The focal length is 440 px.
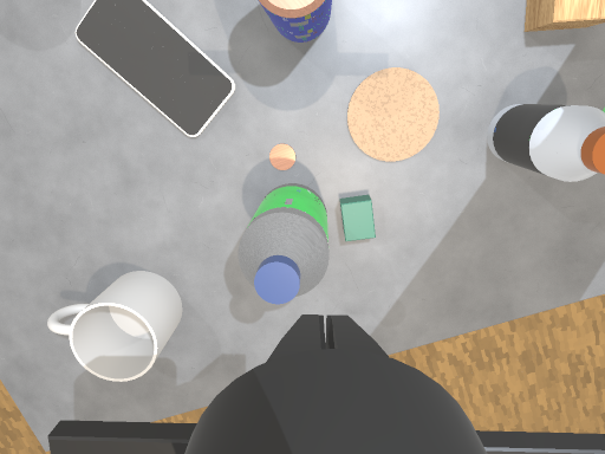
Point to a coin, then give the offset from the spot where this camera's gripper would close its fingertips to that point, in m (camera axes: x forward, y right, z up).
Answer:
[283,156], offset (0.277, -0.027, 0.106)

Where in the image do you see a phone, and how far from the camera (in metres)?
[156,62], 0.400 metres

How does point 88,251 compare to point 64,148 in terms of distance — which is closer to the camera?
point 64,148

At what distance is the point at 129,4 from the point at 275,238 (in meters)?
0.26

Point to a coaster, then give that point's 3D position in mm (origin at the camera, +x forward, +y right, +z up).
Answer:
[392, 114], at (409, 85, 106)

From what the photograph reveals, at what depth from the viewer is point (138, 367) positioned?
0.43 m

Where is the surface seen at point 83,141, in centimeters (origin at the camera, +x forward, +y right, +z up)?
(43.2, -21.7, 8.5)

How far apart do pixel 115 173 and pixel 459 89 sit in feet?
1.13

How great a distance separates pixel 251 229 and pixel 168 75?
0.18 metres

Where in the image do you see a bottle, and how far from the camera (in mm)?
(286, 244), 306 mm

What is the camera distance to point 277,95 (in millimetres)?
412

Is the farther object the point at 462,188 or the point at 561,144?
the point at 462,188

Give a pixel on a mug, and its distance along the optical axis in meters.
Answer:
(118, 330), 0.481 meters

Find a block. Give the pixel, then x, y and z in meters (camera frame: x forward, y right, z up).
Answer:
(357, 218), at (0.416, 0.052, 0.008)

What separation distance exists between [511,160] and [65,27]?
42.0 centimetres

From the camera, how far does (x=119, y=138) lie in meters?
0.43

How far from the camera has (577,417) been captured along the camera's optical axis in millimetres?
1591

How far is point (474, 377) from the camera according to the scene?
1.56m

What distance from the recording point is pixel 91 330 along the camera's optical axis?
0.44 metres

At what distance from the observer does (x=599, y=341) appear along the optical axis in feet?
4.92

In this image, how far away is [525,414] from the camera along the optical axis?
1.60 metres

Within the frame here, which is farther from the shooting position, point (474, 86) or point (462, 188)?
point (462, 188)

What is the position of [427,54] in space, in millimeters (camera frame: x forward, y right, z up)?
(397, 113, 156)
